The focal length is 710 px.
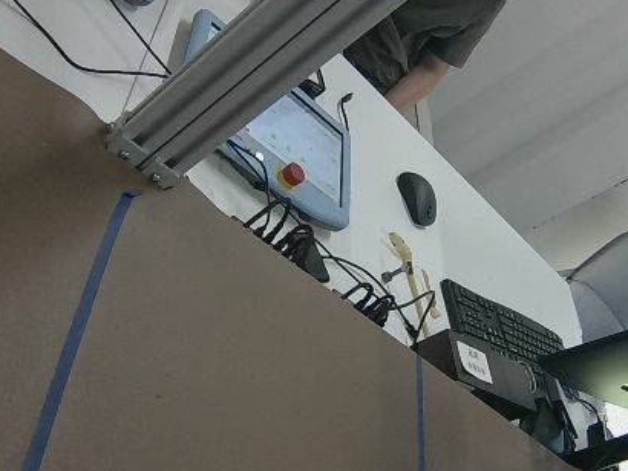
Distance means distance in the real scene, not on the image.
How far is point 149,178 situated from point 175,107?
0.263 ft

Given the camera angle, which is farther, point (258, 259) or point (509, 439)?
point (509, 439)

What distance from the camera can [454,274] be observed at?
4.164 ft

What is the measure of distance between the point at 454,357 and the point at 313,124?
0.397 metres

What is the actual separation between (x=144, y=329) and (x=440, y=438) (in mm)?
392

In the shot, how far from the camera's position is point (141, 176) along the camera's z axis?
615 mm

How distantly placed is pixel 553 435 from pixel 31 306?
954 millimetres

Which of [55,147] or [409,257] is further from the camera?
[409,257]

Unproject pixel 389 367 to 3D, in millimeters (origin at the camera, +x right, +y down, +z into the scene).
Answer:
(83, 145, 771)

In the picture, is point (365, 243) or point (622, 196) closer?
point (365, 243)

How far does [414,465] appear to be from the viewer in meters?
0.720

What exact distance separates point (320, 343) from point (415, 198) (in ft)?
1.952

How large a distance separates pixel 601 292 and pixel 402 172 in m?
1.281

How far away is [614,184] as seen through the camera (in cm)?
224.7

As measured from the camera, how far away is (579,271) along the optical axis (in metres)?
2.235

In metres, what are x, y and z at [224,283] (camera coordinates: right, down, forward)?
(-0.079, 0.043, 0.635)

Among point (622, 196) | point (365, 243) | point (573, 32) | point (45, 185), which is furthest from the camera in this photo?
point (573, 32)

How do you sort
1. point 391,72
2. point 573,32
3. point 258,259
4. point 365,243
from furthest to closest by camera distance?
point 573,32
point 391,72
point 365,243
point 258,259

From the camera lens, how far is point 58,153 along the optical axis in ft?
1.850

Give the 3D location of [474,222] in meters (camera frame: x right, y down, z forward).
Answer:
(0.329, -0.027, 1.454)

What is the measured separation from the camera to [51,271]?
507 millimetres

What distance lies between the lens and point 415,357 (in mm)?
824

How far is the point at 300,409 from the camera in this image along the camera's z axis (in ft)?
2.078
